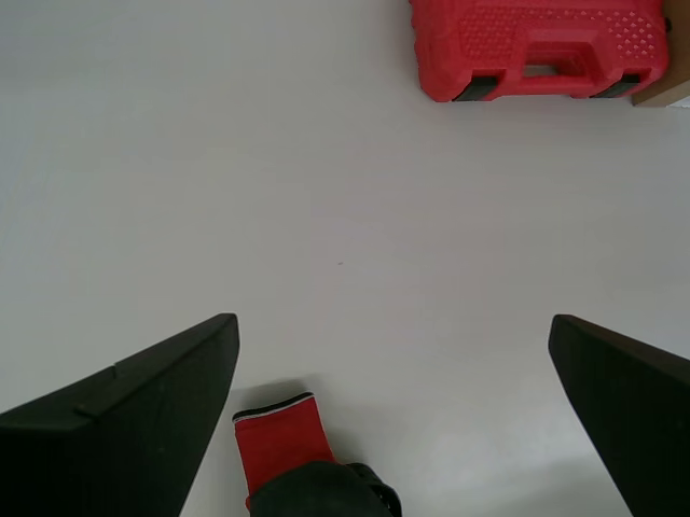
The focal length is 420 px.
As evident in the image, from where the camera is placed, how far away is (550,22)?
0.414 meters

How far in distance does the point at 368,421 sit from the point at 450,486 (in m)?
0.120

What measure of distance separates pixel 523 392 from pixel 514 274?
0.136 metres

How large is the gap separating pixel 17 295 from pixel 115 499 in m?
0.392

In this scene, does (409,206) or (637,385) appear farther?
(409,206)

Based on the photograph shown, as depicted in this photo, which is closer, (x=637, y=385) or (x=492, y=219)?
(x=637, y=385)

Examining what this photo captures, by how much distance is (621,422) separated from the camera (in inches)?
3.19

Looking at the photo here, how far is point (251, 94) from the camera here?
0.421 metres

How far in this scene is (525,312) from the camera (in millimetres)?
484

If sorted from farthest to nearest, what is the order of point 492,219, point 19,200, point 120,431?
point 492,219 → point 19,200 → point 120,431

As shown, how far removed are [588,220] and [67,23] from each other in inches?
23.19

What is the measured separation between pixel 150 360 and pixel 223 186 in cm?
35.6

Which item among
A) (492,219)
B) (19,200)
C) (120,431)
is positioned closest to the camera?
(120,431)

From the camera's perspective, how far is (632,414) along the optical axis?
0.256 ft

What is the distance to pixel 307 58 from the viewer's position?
437mm

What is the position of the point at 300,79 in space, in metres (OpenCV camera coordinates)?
(-0.057, -0.187, 0.434)

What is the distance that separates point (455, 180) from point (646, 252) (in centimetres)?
27.9

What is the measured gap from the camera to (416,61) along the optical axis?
467 mm

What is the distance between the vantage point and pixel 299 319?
41.9 centimetres

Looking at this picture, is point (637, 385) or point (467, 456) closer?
point (637, 385)

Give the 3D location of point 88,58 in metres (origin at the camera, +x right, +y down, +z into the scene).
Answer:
(-0.246, -0.186, 0.384)

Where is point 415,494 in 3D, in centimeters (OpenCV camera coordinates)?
(6.3, 24.8, 43.9)

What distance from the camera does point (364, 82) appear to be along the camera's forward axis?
1.482ft
